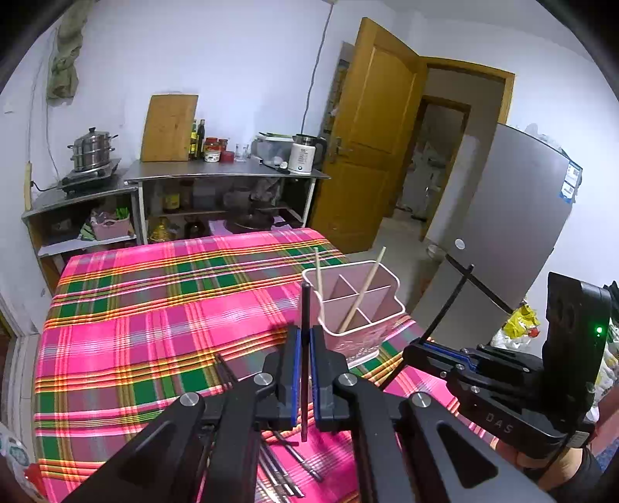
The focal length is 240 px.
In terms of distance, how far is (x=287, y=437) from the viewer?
25.5 cm

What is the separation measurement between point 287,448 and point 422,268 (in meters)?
2.420

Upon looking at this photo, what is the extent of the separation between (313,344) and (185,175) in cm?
117.0

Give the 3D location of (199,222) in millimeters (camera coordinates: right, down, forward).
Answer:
(-751, -333, 1514)

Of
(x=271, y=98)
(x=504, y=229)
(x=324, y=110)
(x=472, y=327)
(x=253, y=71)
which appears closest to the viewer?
(x=504, y=229)

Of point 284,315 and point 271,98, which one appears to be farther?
point 271,98

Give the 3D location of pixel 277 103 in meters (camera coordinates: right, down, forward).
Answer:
(-0.207, -1.186, 1.371)

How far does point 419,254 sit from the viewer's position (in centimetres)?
257.8

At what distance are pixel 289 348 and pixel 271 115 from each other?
1751mm

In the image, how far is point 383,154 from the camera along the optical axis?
1.673 meters

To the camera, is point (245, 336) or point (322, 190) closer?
point (245, 336)

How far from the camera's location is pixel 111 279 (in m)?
0.386

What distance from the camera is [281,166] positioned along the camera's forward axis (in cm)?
136.5

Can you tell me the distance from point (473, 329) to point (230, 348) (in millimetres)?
1194

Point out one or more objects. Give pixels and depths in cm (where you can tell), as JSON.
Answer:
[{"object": "table", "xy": [154, 309], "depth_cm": 36.5}, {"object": "black chopstick", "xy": [305, 328]}, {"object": "pink divided utensil holder", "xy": [360, 312], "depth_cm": 33.3}, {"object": "grey fridge", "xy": [511, 232]}, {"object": "wooden door", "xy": [368, 146], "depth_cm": 155.4}, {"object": "cutting board", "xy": [168, 127], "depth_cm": 107.3}]

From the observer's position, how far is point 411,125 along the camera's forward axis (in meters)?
1.628

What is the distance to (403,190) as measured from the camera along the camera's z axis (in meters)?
3.395

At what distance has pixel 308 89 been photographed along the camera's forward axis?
1.393 m
